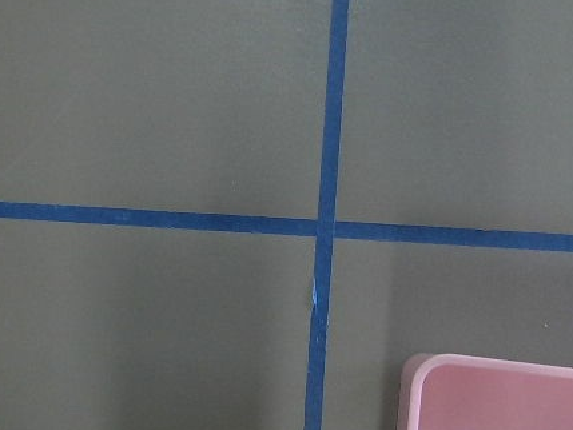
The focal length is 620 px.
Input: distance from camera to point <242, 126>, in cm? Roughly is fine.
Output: 37 centimeters
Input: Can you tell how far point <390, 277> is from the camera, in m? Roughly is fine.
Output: 0.36 meters
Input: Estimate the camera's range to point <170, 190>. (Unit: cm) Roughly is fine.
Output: 37 centimeters
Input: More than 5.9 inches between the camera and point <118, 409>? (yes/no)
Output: yes
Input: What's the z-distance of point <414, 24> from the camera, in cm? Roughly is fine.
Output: 37 centimeters
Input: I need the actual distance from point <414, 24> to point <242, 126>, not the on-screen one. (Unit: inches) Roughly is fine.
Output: 5 inches
